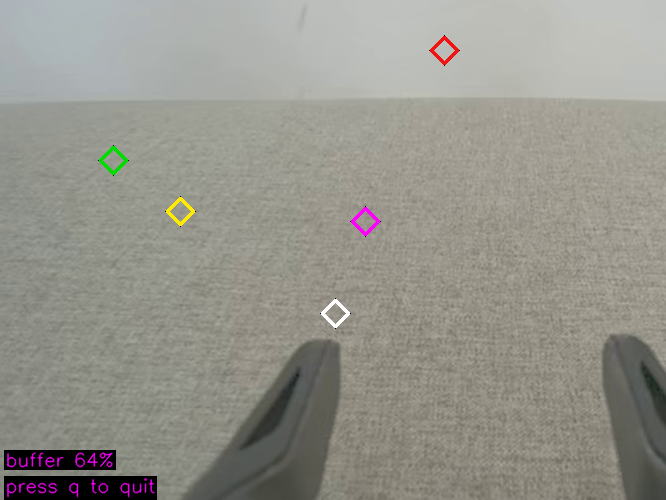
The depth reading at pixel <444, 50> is 508 millimeters.
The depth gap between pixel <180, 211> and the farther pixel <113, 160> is 47 millimeters.
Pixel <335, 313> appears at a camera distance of 186 millimeters.
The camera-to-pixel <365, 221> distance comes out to 226 millimeters.
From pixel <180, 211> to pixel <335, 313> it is 86 millimeters.
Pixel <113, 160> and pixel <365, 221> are 120 millimeters apart.
